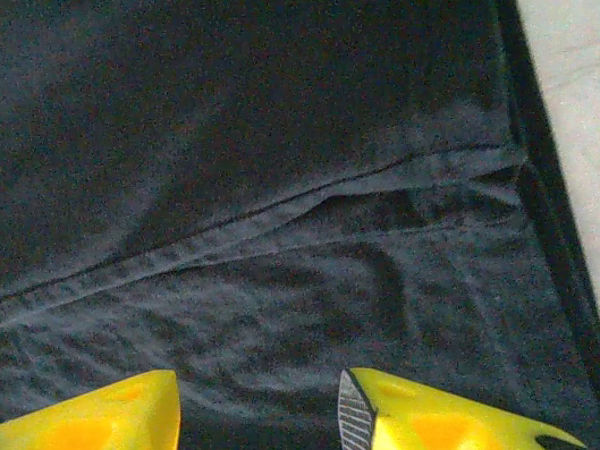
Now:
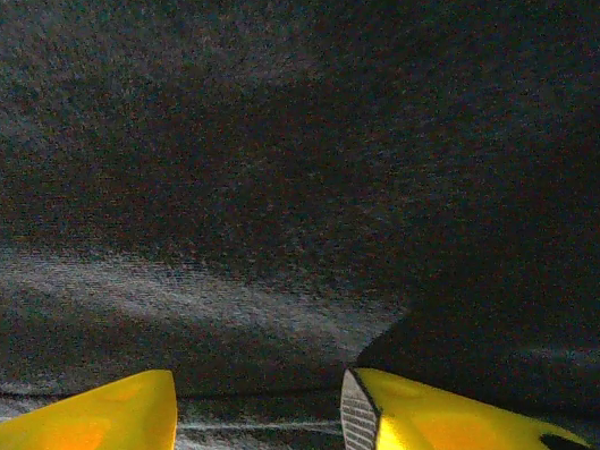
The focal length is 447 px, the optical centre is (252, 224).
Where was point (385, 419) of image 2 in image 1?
on the gripper
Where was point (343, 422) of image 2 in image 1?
on the gripper
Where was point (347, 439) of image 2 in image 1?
on the gripper
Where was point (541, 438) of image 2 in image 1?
on the gripper
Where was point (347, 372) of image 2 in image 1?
on the gripper
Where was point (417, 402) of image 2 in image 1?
on the gripper
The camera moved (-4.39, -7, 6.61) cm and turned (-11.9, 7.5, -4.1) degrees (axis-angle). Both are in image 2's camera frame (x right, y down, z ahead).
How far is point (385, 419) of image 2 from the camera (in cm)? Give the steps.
In image 1: it moves with the camera, so can't triangulate
Depth by eye: about 6.8 cm
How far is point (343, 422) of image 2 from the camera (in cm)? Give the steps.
In image 1: it moves with the camera, so can't triangulate
Depth by eye: about 9.4 cm
